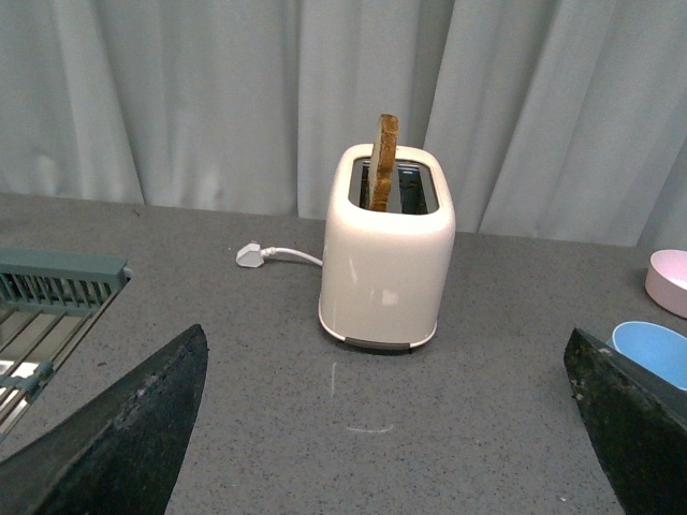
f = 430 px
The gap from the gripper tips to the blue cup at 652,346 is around 0.422 metres.
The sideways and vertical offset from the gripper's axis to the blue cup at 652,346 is 0.287 metres to the right and 0.202 metres down.
